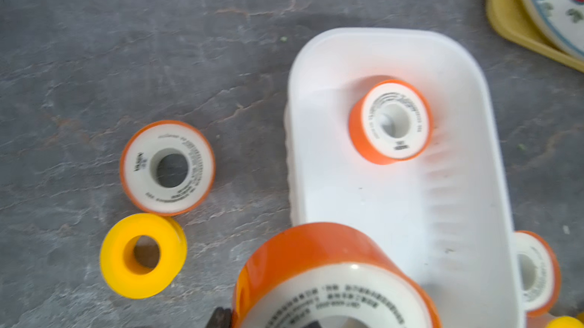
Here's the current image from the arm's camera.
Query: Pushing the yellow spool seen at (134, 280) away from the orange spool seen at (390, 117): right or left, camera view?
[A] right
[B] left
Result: B
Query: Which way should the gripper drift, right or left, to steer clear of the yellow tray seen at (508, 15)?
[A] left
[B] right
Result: A
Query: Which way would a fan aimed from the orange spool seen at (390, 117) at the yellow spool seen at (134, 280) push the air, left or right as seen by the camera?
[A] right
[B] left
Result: B
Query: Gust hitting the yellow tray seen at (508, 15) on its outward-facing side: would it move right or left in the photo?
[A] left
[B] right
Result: A
